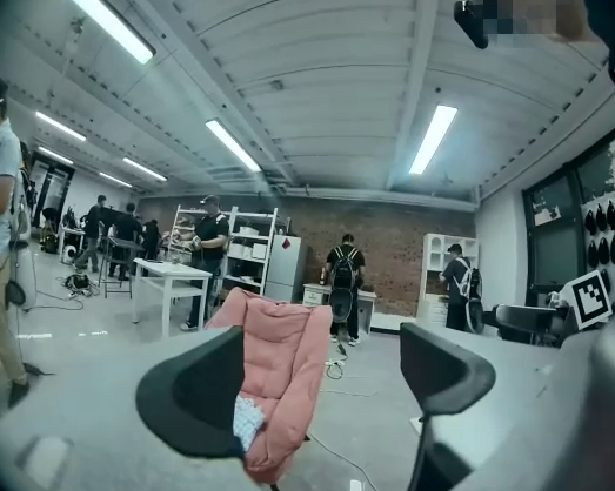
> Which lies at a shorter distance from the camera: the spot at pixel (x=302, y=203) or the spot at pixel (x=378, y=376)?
the spot at pixel (x=378, y=376)
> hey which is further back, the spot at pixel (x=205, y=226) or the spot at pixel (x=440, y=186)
the spot at pixel (x=440, y=186)
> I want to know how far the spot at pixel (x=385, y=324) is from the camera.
2.81 metres
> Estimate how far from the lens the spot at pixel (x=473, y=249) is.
2.32 metres
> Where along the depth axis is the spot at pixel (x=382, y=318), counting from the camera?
2.84 metres
